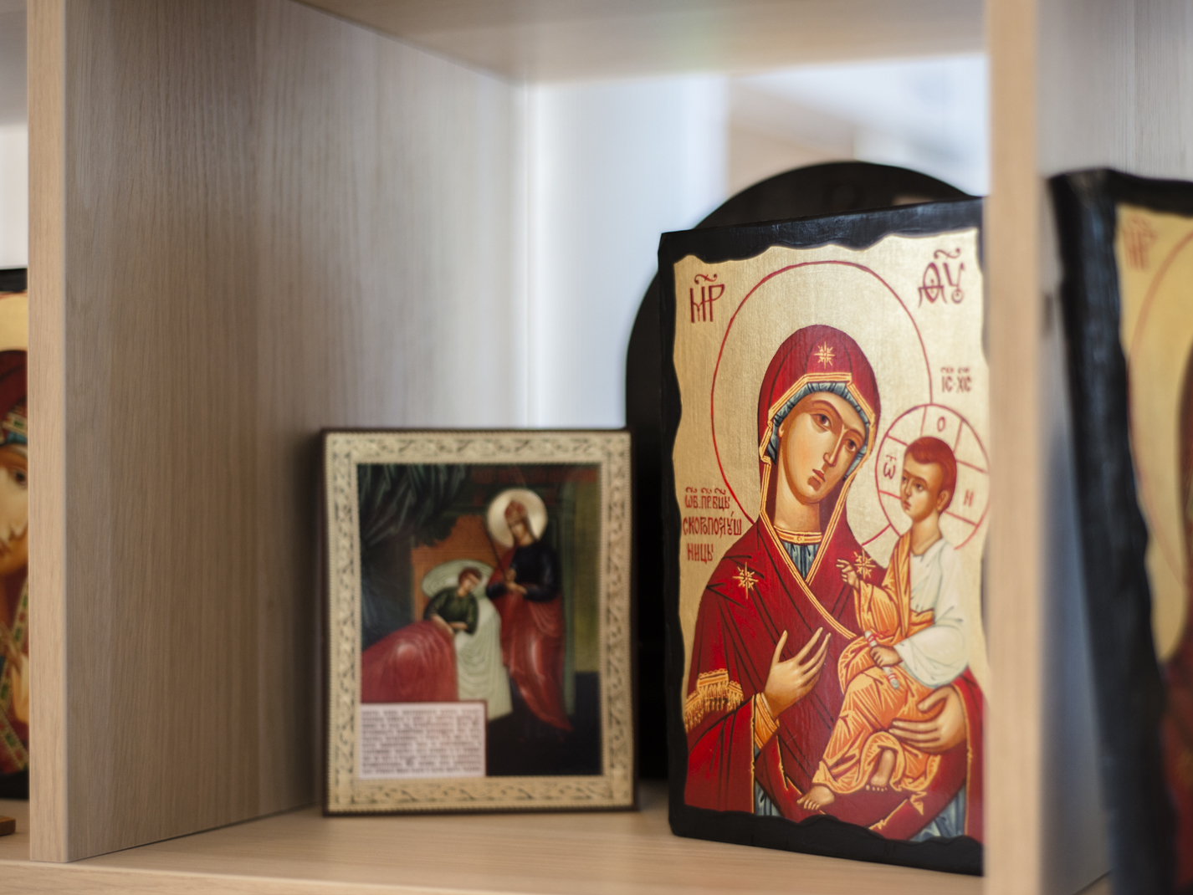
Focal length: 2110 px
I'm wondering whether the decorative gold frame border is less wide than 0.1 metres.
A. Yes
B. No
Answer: B
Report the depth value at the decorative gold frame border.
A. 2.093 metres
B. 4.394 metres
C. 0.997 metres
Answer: C
